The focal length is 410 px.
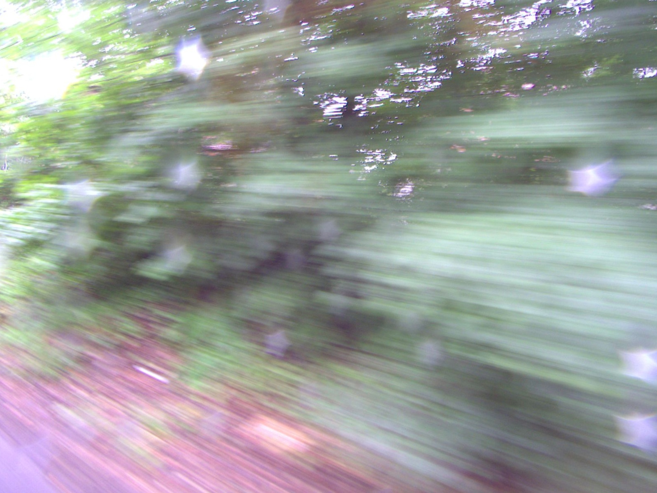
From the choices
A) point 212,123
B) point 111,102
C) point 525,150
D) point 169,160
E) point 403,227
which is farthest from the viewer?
point 111,102

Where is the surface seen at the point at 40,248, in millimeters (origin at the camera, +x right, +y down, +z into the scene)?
(-3476, 24, 5116)

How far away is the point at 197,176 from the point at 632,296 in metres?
3.77

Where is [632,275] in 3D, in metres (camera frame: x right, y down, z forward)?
(1.21, 0.11, 1.55)

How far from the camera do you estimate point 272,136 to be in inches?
182

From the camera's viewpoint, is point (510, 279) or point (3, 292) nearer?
point (510, 279)

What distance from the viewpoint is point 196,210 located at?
4.36 m

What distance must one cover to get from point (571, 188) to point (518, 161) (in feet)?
1.18

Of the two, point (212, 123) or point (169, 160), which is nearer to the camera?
point (212, 123)

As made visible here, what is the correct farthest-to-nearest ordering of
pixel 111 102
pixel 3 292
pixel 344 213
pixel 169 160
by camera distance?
pixel 3 292 → pixel 111 102 → pixel 169 160 → pixel 344 213

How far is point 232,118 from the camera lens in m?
3.56

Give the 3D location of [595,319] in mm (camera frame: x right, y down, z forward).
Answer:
(1017, 265, 1480)

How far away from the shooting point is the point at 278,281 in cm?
432

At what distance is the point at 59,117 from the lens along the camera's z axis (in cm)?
747

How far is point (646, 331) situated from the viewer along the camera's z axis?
1.41m

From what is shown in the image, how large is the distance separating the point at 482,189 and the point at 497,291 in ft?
3.31

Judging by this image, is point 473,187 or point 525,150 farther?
point 473,187

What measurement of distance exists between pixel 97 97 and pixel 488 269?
5.21 metres

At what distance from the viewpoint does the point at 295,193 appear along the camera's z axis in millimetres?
3023

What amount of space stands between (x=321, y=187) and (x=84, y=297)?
4.39m

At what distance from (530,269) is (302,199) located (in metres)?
1.77

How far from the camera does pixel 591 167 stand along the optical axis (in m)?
2.17

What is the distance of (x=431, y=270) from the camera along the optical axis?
1.70 metres
